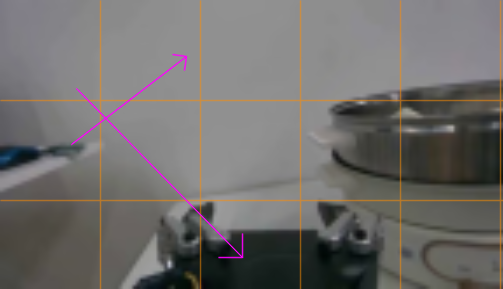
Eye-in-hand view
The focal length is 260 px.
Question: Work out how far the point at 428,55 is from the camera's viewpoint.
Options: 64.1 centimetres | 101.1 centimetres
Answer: 64.1 centimetres

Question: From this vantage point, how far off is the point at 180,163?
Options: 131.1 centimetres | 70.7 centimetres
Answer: 70.7 centimetres

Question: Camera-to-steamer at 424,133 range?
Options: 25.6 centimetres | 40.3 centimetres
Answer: 25.6 centimetres

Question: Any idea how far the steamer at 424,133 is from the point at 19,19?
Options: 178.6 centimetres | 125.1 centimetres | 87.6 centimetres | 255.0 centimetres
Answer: 87.6 centimetres

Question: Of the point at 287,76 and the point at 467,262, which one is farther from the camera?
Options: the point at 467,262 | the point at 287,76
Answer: the point at 287,76

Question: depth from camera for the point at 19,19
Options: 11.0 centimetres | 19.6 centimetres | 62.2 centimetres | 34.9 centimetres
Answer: 62.2 centimetres

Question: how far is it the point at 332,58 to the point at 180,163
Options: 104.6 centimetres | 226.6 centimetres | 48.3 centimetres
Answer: 48.3 centimetres

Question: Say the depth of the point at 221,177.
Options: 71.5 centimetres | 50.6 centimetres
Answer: 71.5 centimetres

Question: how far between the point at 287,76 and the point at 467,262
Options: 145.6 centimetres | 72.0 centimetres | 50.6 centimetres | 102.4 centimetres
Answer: 50.6 centimetres

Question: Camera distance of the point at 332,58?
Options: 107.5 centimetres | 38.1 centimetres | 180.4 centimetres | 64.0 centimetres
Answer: 64.0 centimetres

